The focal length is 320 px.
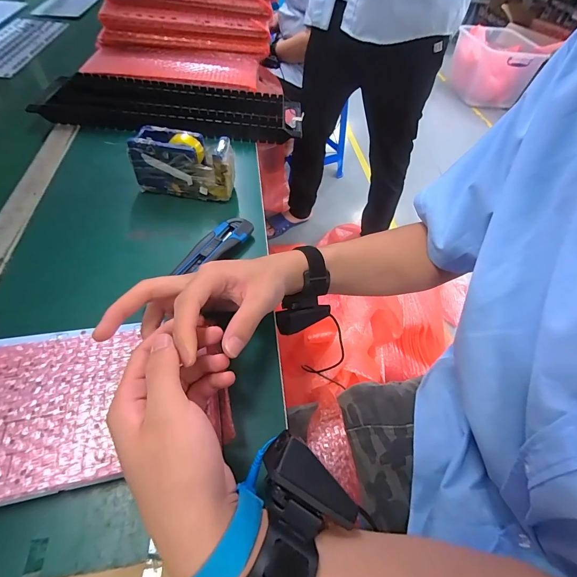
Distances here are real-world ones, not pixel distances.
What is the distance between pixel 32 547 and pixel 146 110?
573 millimetres

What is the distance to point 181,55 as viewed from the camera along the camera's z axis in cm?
69.0

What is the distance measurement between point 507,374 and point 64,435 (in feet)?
1.258

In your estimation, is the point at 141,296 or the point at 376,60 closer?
the point at 141,296

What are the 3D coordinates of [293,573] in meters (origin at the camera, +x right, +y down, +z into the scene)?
(0.003, 0.155, 0.190)

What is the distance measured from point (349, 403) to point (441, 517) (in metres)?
0.147

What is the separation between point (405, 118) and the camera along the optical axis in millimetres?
950

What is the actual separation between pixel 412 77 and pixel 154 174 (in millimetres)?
750

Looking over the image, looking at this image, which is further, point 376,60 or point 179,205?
point 376,60

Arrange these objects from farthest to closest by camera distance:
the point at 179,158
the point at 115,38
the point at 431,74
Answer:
the point at 431,74, the point at 115,38, the point at 179,158

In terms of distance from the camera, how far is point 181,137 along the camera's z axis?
1.369 ft

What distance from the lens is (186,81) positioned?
0.625m

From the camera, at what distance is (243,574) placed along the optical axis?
185 mm

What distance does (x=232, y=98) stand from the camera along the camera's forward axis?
0.607 meters

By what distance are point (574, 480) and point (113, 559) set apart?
0.325 metres

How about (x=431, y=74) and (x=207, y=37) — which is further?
(x=431, y=74)

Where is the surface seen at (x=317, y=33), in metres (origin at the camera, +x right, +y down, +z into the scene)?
(0.077, -0.677, 0.810)

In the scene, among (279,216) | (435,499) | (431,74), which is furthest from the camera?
(279,216)

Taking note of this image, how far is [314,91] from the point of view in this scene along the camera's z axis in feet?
3.481

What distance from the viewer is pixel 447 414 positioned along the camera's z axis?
16.40 inches

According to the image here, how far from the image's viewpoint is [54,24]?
826mm

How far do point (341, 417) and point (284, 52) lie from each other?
1.313 meters

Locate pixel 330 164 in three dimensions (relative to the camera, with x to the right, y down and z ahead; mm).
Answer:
(217, -649, 1638)
